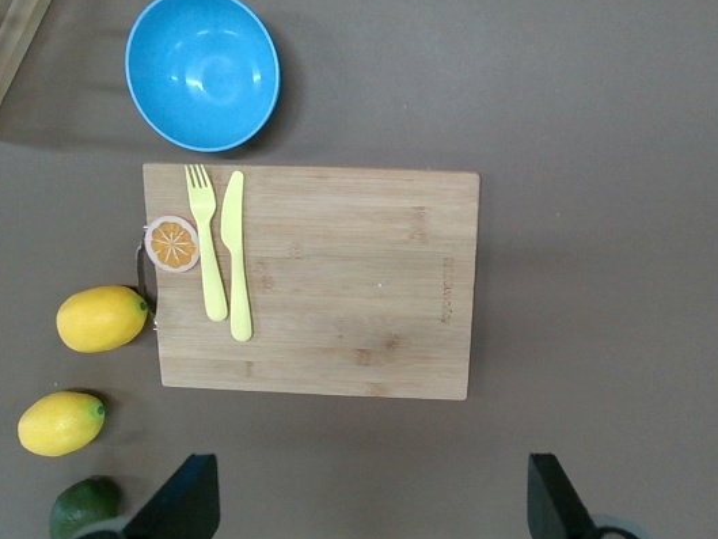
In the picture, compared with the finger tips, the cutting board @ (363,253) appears higher.
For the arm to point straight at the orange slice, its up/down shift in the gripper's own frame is 57 mm up.
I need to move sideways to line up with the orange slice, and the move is 232 mm left.
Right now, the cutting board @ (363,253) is 376 mm from the gripper tips.
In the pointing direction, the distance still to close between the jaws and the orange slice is 372 mm.
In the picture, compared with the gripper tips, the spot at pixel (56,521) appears lower.
